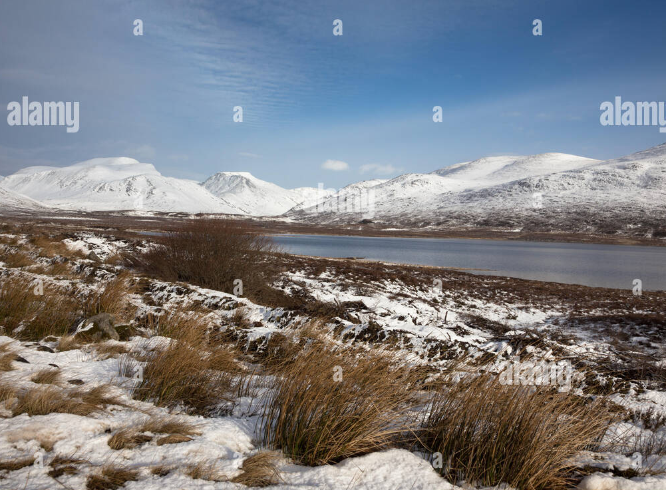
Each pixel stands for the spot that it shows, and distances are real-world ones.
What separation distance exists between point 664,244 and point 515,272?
60221 mm

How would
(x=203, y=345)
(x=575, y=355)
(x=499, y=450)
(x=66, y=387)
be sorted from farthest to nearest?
(x=575, y=355)
(x=203, y=345)
(x=66, y=387)
(x=499, y=450)

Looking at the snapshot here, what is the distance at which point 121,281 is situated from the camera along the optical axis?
7862 mm

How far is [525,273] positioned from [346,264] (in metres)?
13.9

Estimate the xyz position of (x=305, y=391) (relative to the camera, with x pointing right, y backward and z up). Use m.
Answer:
(-0.24, -3.26, -1.26)

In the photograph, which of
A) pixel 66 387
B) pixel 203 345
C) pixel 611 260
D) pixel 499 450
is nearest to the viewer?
pixel 499 450

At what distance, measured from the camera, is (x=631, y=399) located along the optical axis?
468cm

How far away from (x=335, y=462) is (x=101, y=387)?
233cm

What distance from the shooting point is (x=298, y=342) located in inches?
228

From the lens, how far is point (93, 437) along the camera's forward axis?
107 inches

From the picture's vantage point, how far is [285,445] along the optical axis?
2900 mm

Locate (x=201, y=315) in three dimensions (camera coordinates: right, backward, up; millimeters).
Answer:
(-2265, -6491, -1205)

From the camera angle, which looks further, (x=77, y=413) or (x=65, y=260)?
(x=65, y=260)

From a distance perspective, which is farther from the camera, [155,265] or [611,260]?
[611,260]

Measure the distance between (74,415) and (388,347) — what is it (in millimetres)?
4038

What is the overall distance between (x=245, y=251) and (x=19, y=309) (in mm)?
6976

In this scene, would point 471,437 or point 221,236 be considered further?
point 221,236

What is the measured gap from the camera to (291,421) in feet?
9.82

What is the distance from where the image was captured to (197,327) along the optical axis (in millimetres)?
5854

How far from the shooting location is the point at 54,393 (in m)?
3.18

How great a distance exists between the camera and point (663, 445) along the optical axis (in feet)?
10.9

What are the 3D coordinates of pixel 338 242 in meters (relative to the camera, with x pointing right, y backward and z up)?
(0.84, -57.14, 0.48)

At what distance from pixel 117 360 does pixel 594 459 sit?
492 cm
